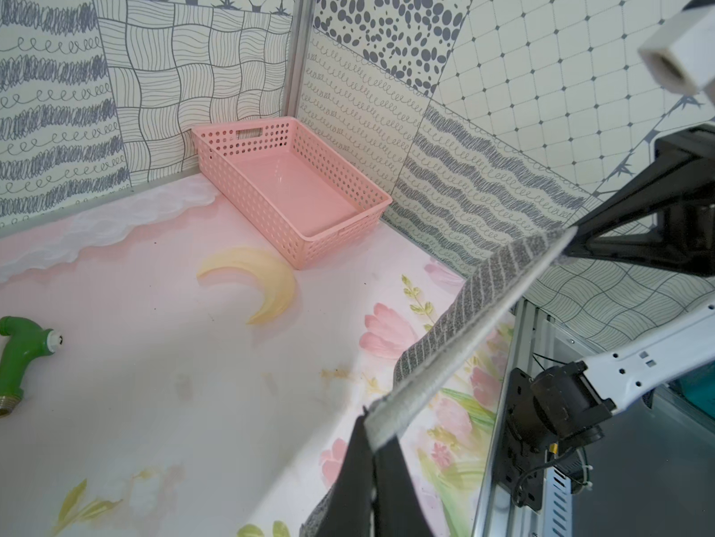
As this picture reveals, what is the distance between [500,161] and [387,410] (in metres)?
0.62

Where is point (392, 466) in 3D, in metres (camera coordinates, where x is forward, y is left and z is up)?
(0.073, -0.009, -0.044)

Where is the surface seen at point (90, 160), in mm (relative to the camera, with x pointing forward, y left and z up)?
(500, 424, 162)

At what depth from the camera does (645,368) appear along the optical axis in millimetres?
347

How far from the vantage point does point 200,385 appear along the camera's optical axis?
391 mm

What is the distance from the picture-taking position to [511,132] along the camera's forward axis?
55.6 cm

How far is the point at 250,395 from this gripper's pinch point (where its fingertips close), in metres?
0.35

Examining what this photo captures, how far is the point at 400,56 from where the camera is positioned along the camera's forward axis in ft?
1.97

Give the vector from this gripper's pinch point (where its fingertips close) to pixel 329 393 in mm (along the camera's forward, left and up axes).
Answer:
(333, 44, -115)

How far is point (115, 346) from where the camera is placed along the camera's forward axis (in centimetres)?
39.3

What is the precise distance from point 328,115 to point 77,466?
73.2 cm

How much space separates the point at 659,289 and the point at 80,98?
1014 millimetres

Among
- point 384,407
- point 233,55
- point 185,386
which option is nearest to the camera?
point 384,407

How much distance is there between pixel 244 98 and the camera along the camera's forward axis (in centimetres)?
67.2

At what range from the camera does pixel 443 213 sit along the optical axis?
706 millimetres

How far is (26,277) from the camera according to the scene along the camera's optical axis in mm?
415

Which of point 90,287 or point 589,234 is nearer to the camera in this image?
point 589,234

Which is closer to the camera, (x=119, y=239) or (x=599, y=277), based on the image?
(x=119, y=239)

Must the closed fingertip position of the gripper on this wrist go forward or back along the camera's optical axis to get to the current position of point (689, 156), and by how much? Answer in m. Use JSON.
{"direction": "forward", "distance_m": 0.077}

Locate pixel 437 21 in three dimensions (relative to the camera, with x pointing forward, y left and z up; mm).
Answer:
(539, -149, 427)

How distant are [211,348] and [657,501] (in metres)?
0.71

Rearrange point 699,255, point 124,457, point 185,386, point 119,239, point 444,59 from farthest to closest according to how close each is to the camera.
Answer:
1. point 444,59
2. point 119,239
3. point 185,386
4. point 124,457
5. point 699,255

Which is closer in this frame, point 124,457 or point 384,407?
point 384,407

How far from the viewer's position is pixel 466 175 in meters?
0.64

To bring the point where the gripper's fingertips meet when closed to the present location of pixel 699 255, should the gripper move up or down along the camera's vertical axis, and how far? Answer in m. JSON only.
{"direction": "up", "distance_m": 0.057}

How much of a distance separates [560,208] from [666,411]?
44.9cm

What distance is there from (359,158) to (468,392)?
559 millimetres
